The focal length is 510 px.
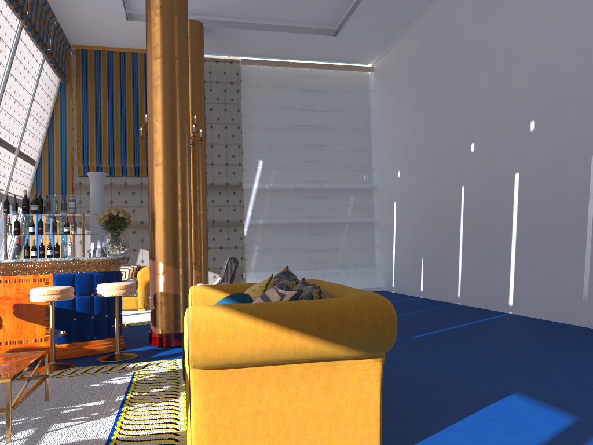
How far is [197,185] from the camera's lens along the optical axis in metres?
10.5

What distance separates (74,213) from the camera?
21.7 feet

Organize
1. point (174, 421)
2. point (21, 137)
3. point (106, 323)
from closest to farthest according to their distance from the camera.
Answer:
point (174, 421) → point (106, 323) → point (21, 137)

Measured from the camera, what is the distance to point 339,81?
13.1 m

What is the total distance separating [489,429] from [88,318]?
4.30 metres

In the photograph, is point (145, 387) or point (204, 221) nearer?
point (145, 387)

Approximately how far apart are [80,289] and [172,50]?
9.58 feet

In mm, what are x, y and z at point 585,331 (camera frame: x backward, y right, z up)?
(-6200, 3358, -1245)

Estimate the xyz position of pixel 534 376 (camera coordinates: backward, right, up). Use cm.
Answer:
(-416, 184, -120)

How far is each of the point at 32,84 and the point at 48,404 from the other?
8223 millimetres

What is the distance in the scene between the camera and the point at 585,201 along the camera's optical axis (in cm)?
646

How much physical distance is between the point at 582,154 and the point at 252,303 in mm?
5669

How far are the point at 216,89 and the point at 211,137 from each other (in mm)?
1174

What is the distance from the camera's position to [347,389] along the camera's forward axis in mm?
2524

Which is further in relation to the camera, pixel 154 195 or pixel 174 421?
pixel 154 195

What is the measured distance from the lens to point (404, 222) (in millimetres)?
11646

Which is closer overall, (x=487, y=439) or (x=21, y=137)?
(x=487, y=439)

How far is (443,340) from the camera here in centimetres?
587

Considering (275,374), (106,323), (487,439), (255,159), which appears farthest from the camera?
(255,159)

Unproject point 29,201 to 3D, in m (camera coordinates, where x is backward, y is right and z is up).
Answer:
(-6.44, -3.49, 0.33)

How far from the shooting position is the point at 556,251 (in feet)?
22.8

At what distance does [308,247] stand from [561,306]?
6.72m

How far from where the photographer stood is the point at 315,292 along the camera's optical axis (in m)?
2.70
